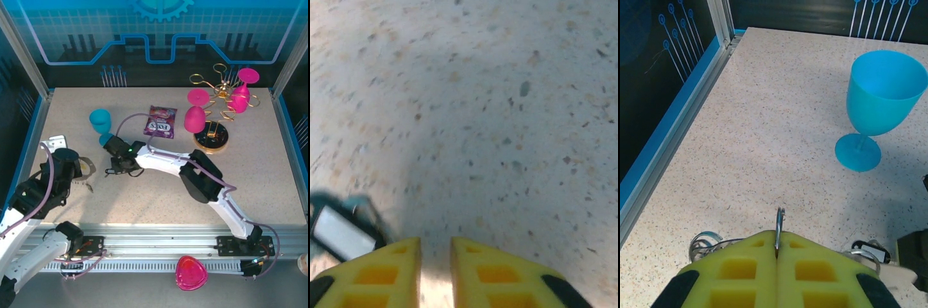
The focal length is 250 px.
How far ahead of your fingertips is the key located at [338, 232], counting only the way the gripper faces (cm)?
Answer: 1.7
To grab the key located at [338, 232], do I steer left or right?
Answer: left
